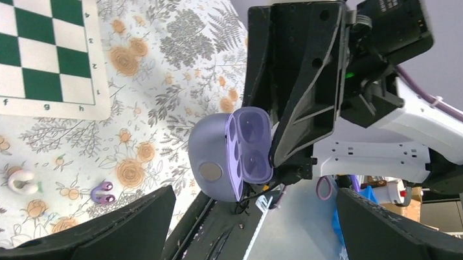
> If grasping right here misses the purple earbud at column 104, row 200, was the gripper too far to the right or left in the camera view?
Right.
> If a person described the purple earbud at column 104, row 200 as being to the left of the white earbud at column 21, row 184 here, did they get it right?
No.
